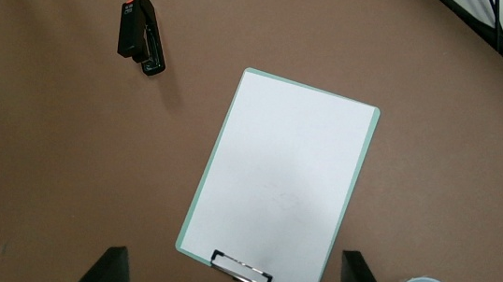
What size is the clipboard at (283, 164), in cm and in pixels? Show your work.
Actual size ≈ 30.4 cm
Edges: (241, 280), (311, 88)
Size in pixels = √((311 - 241)² + (280 - 88)²) = 204 px
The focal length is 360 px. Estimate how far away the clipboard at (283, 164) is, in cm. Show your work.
Depth = focal length · actual size / size in pixels = 360 · 30.4 / 204 = 53.6 cm
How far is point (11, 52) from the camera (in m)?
0.715
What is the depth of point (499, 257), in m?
0.460
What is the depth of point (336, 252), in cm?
50.7
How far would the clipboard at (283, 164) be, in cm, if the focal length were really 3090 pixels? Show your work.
Depth = focal length · actual size / size in pixels = 3090 · 30.4 / 204 = 460.5 cm
